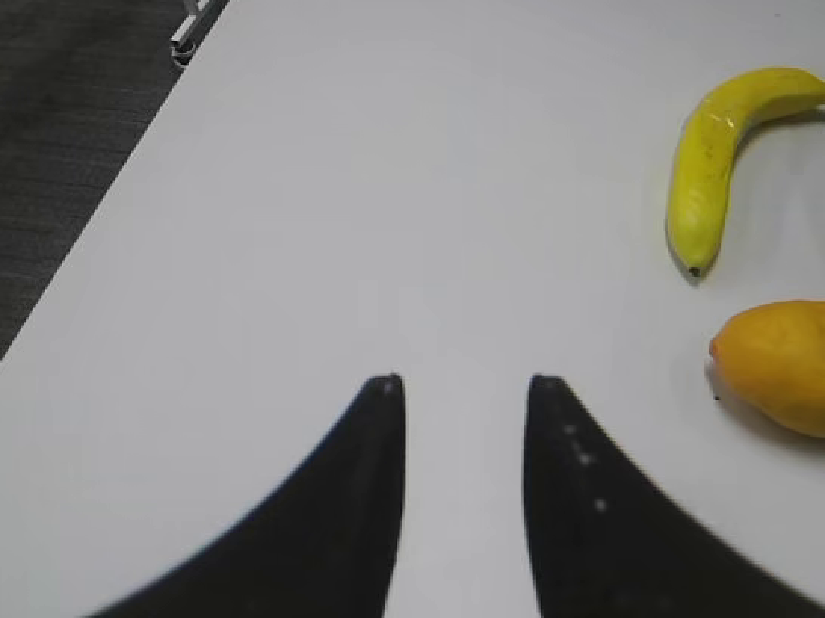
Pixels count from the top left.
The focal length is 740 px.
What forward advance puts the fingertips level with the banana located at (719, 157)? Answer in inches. 11.3
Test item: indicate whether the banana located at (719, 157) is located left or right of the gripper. right
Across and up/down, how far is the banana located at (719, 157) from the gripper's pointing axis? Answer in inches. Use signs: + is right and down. (5.5, 1.2)
